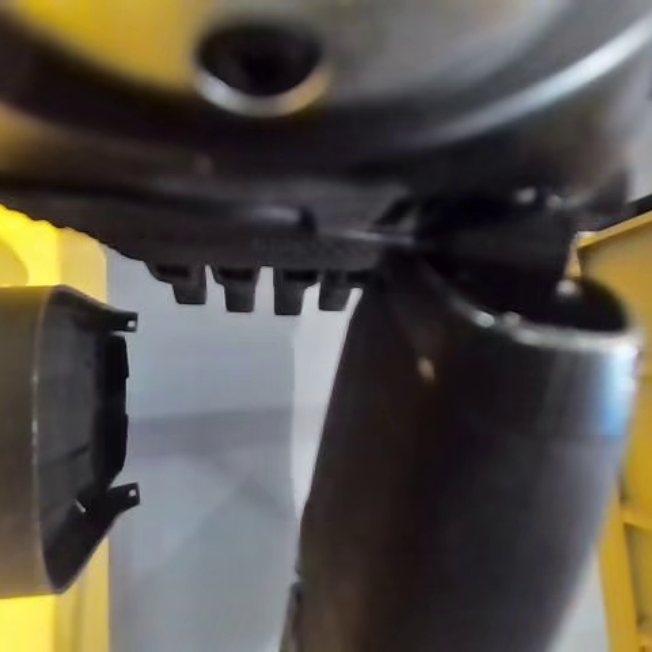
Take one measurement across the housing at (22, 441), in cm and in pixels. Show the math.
Real size ~ 12.5 cm
Edges: (22, 287), (22, 596)
Size in pixels = 596 - 287 = 309 px
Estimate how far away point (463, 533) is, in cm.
4.9
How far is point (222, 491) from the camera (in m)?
0.81
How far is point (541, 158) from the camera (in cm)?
4.6
